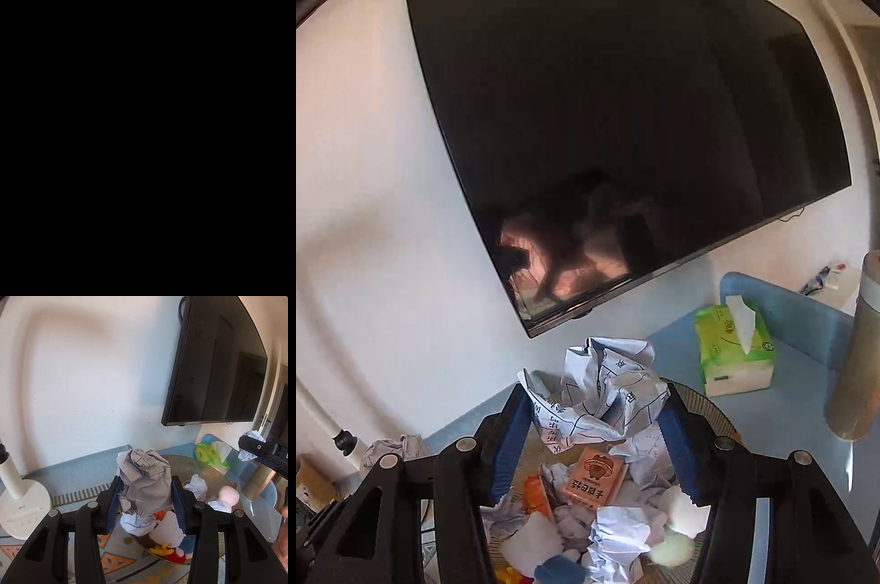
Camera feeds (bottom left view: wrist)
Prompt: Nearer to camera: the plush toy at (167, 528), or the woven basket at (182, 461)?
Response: the plush toy

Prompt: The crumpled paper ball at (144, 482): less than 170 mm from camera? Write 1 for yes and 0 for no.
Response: 1

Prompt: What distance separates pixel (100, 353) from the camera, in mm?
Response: around 231 mm

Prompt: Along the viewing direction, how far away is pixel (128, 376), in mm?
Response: around 293 mm

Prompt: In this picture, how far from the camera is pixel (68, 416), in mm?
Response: around 264 mm

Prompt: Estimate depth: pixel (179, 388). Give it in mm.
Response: around 262 mm

